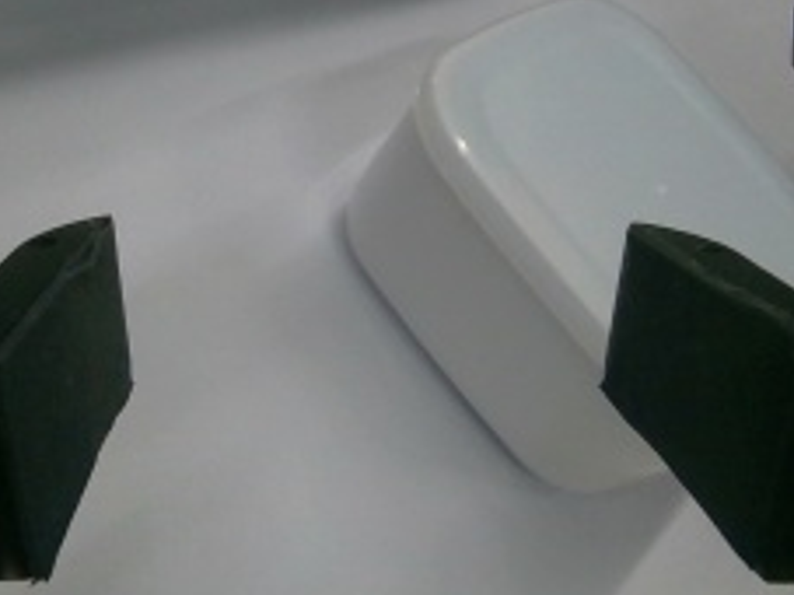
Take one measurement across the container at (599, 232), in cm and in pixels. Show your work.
Physical span ~ 11.7 cm
Edge pixels: (436, 360), (735, 117)
Span in the image = sqrt((735 - 436)**2 + (360 - 117)**2) = 385 px
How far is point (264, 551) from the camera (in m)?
0.18
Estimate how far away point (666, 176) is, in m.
0.20
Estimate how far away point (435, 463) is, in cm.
20.6
